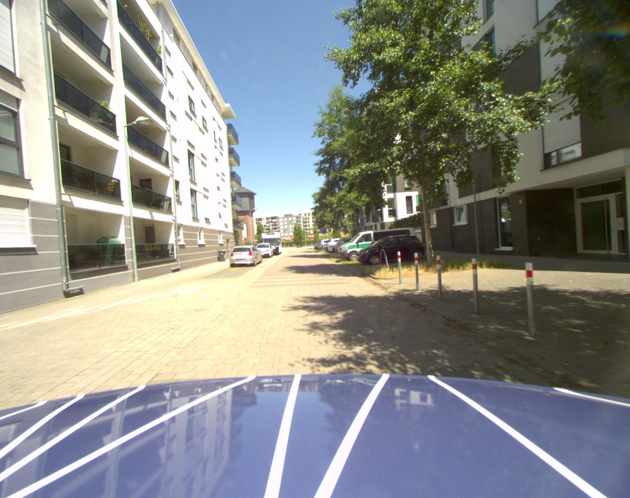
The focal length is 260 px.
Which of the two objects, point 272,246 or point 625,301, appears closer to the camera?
point 625,301

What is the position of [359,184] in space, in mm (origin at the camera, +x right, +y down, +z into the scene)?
(1685, -2554, 10335)

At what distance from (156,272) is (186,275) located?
4.87 feet

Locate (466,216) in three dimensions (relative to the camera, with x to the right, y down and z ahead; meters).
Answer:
(9.40, -2.05, 16.90)

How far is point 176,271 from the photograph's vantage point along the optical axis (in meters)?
15.5

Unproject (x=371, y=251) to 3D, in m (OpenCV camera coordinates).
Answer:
(3.05, 0.15, 14.67)

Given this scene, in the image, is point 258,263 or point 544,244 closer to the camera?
point 544,244

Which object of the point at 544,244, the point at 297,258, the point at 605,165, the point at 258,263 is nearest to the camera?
the point at 605,165

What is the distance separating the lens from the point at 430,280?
9072 millimetres

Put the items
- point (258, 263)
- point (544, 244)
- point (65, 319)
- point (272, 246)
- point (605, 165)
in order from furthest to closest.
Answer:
point (272, 246), point (258, 263), point (544, 244), point (605, 165), point (65, 319)

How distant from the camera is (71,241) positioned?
9.86 meters

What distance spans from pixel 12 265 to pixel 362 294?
376 inches

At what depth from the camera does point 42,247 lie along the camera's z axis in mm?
7157

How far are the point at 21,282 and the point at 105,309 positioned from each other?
94.3 inches

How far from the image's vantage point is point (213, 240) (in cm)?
2264

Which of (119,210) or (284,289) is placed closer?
(284,289)

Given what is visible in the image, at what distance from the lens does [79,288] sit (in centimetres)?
839

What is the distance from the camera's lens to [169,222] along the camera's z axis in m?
14.9

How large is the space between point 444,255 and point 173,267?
54.9 feet

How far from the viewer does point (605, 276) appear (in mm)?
7662

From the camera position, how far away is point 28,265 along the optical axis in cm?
673

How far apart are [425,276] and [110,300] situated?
10.8m

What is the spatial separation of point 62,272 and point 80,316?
9.08 ft
